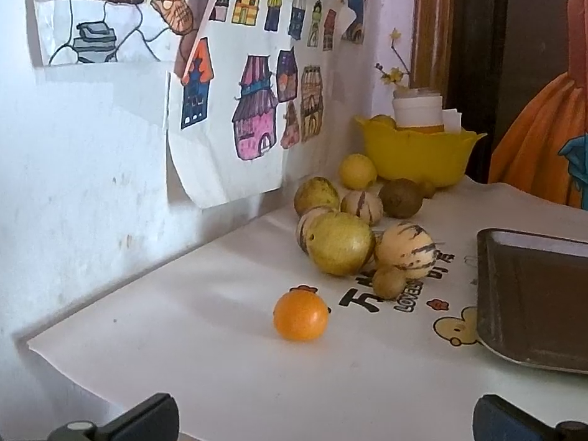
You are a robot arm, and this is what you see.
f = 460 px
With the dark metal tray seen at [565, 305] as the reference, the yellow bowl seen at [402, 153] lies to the left in the picture.
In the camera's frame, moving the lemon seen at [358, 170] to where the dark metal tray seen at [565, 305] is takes 17.1 cm right, 18.8 cm down and 28.5 cm back.
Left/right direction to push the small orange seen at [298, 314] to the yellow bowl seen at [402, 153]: right.
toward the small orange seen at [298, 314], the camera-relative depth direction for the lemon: closer
